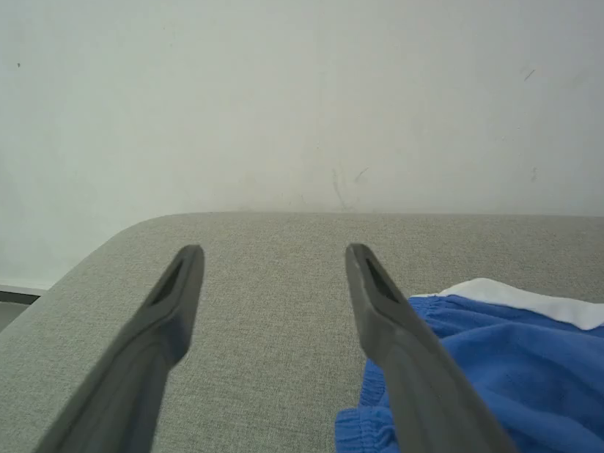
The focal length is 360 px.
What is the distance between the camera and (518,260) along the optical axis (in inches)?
11.80

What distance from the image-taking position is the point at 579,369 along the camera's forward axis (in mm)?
153

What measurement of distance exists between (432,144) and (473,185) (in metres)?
0.09

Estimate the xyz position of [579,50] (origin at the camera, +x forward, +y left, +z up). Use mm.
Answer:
(385, -307, 195)

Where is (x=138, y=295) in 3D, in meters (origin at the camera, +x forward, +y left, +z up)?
(0.326, 0.151, -0.064)

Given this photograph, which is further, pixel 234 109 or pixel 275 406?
pixel 234 109

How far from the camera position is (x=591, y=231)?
1.078ft

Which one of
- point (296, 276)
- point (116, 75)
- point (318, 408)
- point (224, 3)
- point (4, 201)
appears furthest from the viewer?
point (4, 201)

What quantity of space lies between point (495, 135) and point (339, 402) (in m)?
0.40

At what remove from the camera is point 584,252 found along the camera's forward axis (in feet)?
0.98

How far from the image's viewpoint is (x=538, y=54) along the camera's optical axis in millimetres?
396

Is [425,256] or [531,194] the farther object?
[531,194]

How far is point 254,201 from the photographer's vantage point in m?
0.60

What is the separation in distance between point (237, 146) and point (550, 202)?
44.9cm

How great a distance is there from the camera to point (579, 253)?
298 mm

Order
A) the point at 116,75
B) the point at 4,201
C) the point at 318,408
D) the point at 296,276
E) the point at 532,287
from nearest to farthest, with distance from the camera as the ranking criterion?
the point at 318,408, the point at 532,287, the point at 296,276, the point at 116,75, the point at 4,201

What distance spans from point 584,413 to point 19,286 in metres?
1.12

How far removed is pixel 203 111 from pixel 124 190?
236mm

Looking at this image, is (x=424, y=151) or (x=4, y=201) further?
(x=4, y=201)

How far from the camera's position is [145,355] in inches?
2.76

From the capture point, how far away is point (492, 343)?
173 millimetres

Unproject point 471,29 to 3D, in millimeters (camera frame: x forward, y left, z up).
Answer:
(394, -191, 222)

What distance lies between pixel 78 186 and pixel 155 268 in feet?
1.33
